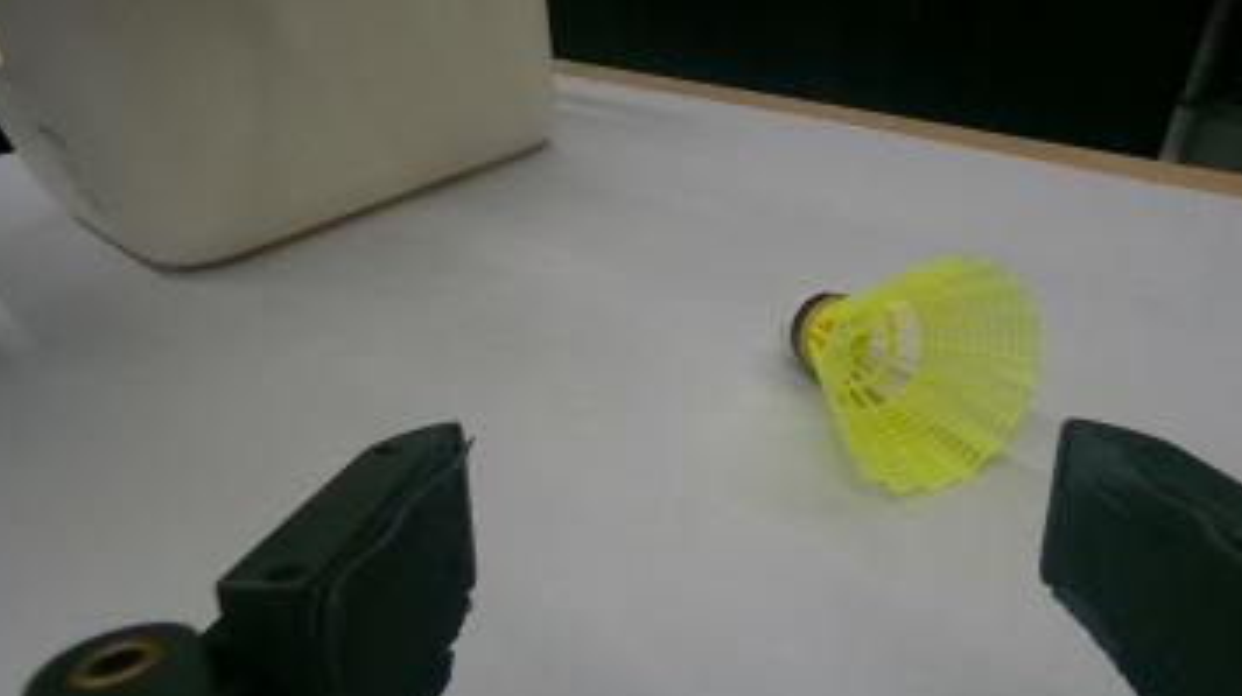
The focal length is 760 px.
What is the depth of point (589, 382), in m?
0.26
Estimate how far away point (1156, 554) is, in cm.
7.8
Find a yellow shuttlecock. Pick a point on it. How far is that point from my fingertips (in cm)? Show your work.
Where the fingertips would meet: pixel (755, 457), depth ≈ 11.2 cm
Yellow shuttlecock: pixel (914, 348), depth ≈ 24.7 cm
Ahead = object depth - fingertip depth = 24.7 - 11.2 = 13.5 cm
Right of the fingertips ≈ 6.3 cm
Down from the fingertips ≈ -2.7 cm
Distance = √(ahead² + right² + down²) = √(13.5² + 6.3² + (-2.7)²) = 15.1 cm
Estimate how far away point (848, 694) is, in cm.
16.2
